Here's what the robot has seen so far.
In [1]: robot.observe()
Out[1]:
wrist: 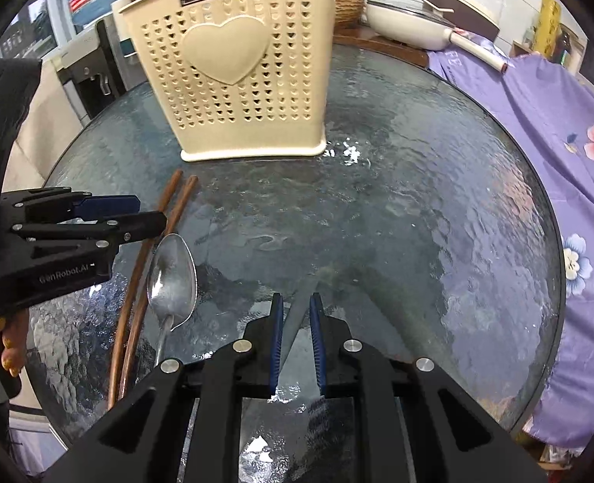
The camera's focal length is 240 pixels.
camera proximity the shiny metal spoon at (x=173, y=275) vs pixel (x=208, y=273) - the shiny metal spoon at (x=173, y=275)
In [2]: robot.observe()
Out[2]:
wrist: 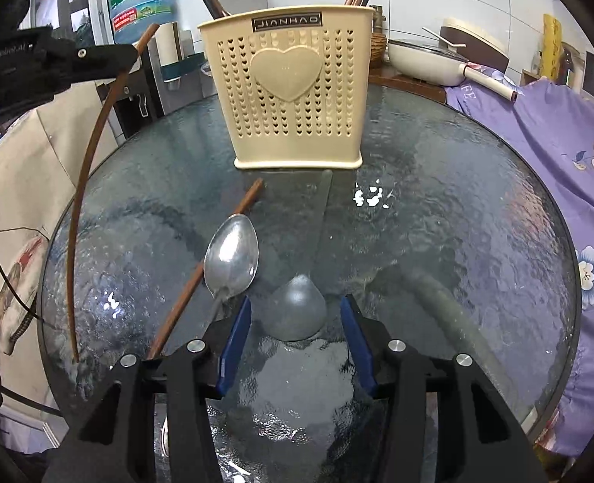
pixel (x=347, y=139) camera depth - 20.3 cm
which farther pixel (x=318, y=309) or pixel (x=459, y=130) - pixel (x=459, y=130)
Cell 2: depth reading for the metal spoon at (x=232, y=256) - 13.7 cm
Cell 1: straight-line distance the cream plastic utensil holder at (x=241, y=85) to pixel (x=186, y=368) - 16.6 cm
